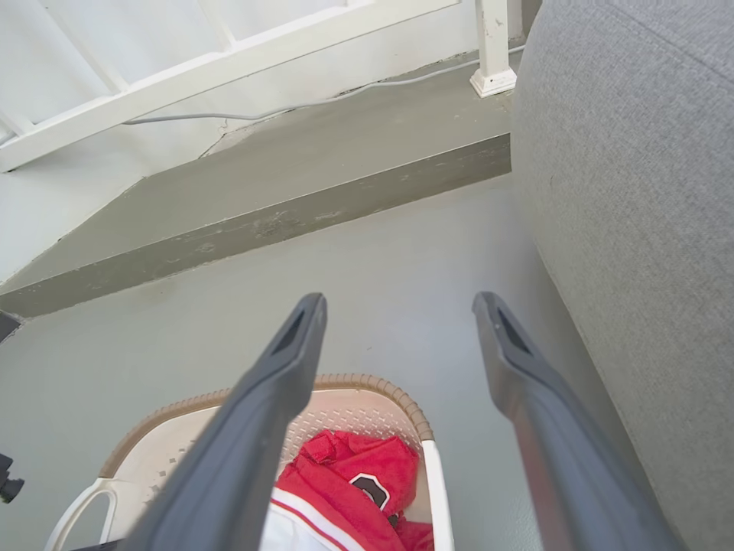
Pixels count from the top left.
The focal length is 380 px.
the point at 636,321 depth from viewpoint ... 19.2 cm.
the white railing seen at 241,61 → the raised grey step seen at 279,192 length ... 19.7 cm.
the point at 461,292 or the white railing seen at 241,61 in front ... The point at 461,292.
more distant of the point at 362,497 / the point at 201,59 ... The point at 201,59.
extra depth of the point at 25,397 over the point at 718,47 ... 48.4 cm.
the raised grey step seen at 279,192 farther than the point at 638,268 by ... 44.2 cm.
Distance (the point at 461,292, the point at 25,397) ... 73.2 cm.
